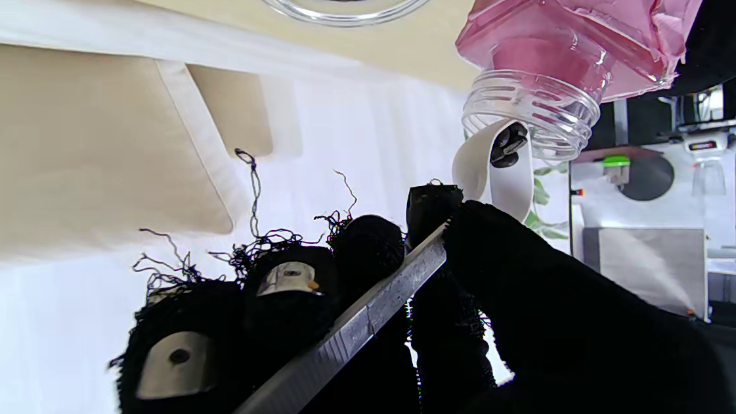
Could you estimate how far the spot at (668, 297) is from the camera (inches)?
The camera is 98.5 in from the spot at (668, 297).
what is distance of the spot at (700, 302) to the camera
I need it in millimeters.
The camera is 2363 mm from the spot at (700, 302).
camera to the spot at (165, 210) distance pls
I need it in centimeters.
39.8 cm.
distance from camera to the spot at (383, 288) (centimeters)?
Roughly 8.4 cm from the viewpoint.
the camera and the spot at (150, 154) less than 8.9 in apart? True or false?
false
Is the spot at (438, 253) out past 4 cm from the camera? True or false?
true
